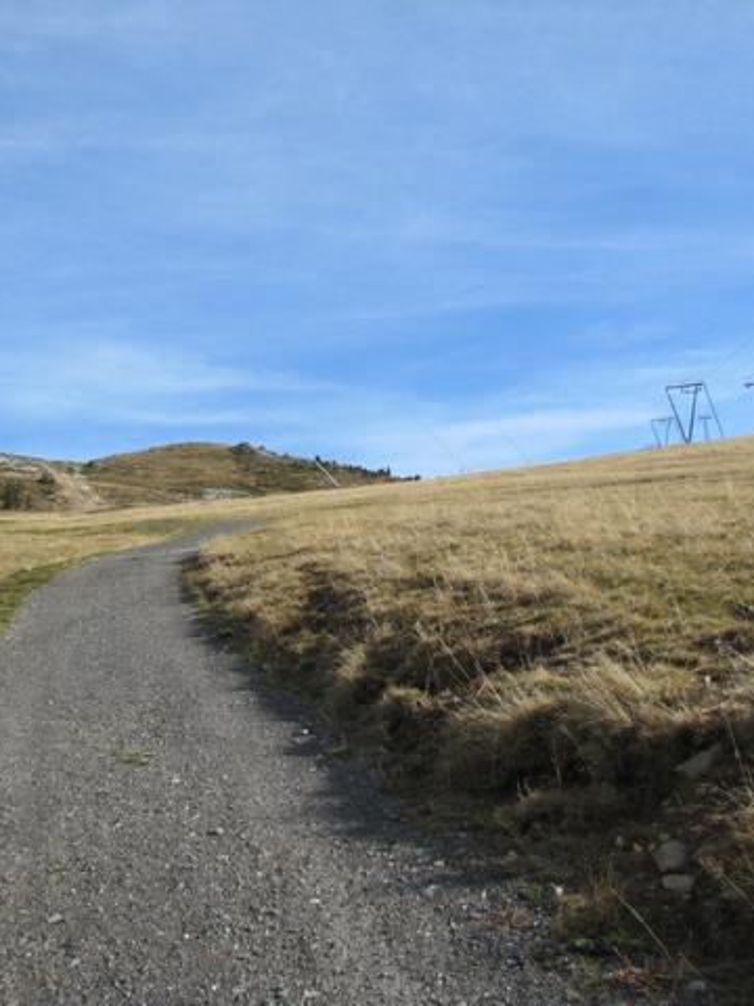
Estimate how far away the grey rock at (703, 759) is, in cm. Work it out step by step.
Edges: (677, 773), (723, 748)
True size ≈ 37.3 cm
Apparent size = √((723 − 677)² + (773 − 748)²) = 52 px
Focal length ≈ 940 px
Distance = focal length × true size ÷ apparent size = 940 × 37.3 ÷ 52 = 674.3 cm
